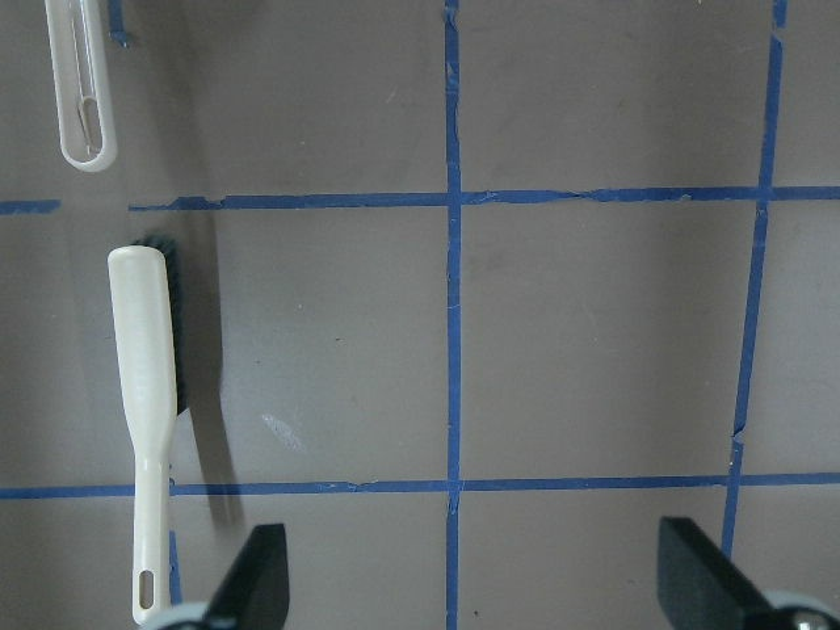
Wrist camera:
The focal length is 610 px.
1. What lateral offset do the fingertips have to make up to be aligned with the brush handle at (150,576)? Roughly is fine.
Left: 8 in
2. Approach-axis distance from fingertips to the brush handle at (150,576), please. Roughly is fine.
Approximately 10 in
